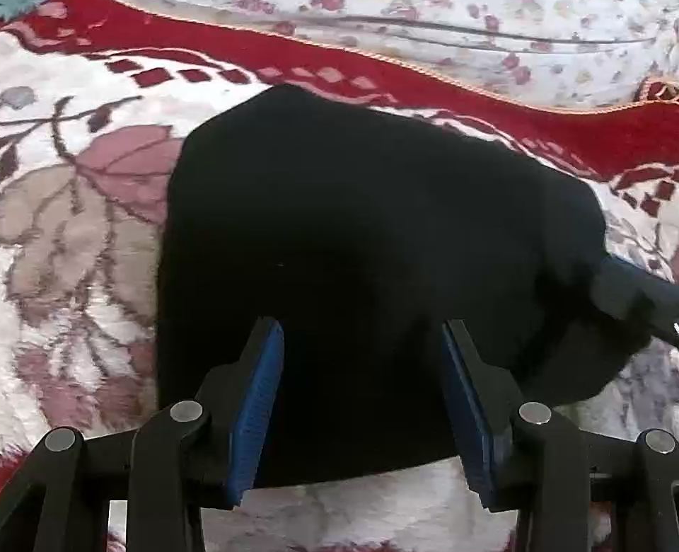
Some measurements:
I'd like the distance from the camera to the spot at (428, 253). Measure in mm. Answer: around 162 mm
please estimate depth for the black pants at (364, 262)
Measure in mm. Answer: around 153 mm
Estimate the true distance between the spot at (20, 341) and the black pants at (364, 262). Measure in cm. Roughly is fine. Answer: around 15 cm
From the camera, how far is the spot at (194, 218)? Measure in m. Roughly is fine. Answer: around 0.15 m
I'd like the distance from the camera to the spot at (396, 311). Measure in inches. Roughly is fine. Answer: around 6 in
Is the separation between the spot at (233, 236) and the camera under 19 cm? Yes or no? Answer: yes
